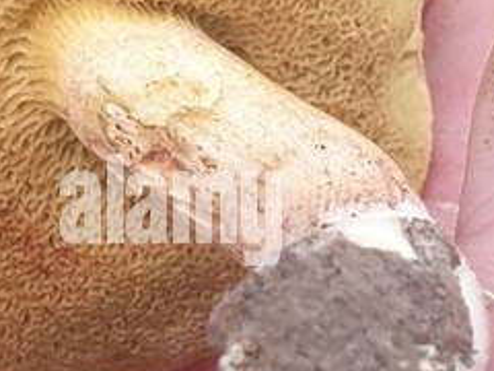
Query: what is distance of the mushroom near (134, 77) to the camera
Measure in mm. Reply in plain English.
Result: From the lens, the mushroom near (134, 77) is about 148 millimetres away.
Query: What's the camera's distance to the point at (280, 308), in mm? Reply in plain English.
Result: The estimated depth of the point at (280, 308) from the camera is 141 millimetres.
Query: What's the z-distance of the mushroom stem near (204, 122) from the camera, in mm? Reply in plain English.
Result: The camera is separated from the mushroom stem near (204, 122) by 150 millimetres.
